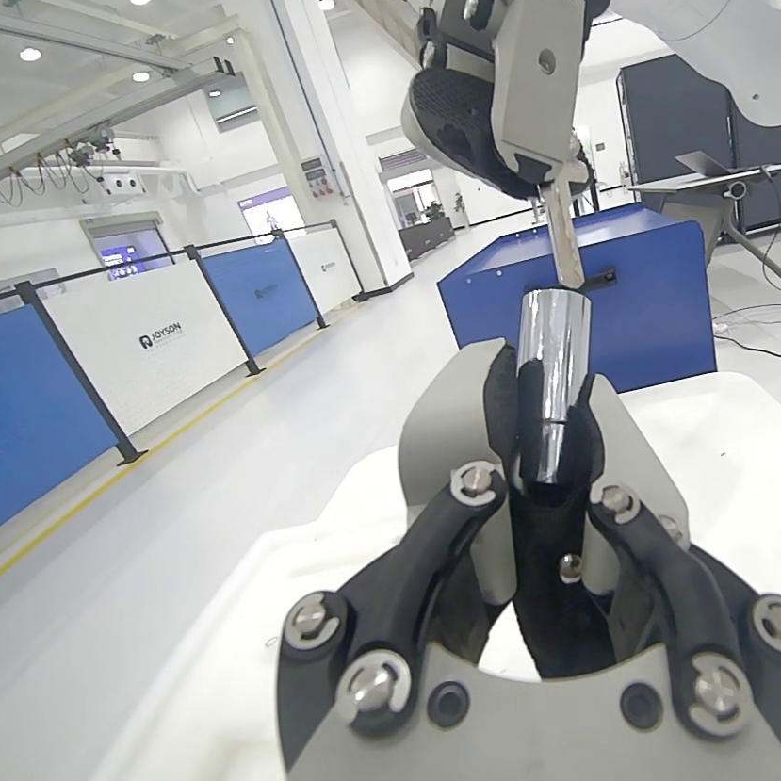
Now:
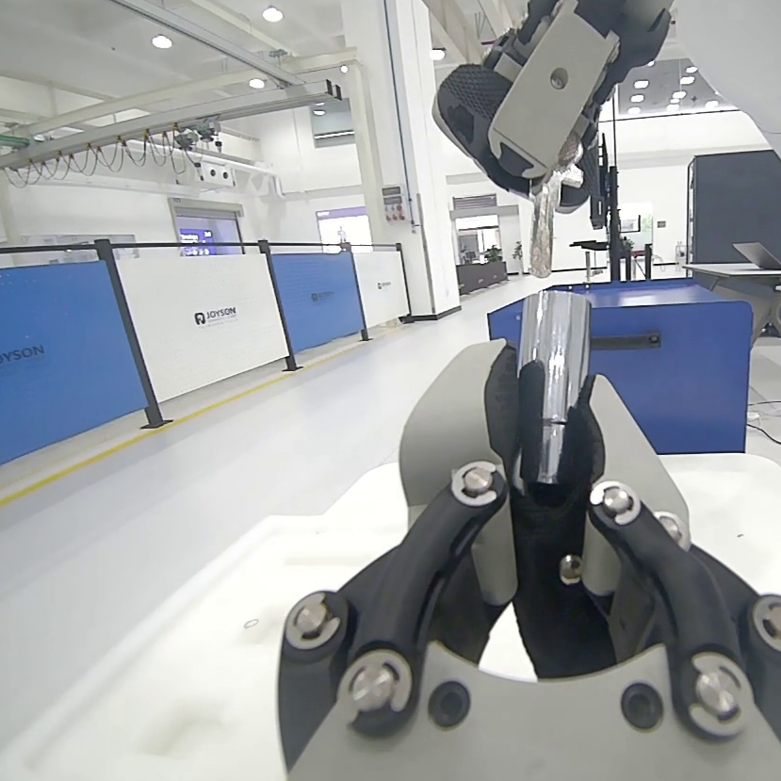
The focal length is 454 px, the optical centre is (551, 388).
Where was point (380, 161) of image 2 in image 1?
[291, 134]
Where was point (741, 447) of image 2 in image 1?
[713, 366]
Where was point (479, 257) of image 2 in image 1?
[421, 217]
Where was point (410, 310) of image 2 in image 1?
[361, 287]
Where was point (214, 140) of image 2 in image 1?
[111, 149]
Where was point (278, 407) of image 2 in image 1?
[251, 414]
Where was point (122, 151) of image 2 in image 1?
[18, 182]
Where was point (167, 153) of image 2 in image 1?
[65, 173]
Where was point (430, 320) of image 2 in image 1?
[384, 294]
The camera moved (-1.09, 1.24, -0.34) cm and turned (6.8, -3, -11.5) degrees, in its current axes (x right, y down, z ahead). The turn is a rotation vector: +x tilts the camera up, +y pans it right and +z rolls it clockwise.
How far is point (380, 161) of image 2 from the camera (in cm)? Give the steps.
In image 1: (291, 134)
Lens distortion: too large to triangulate
Estimated depth ≈ 585.3 cm
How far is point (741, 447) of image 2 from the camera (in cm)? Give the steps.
In image 1: (713, 366)
Lens distortion: small
Without the rotation = (713, 366) rotated by (-6.8, 3, 11.5) degrees = (737, 456)
Disparity in y = 456 - 447 = 9 px, too small to triangulate
Estimated depth ≈ 71.3 cm
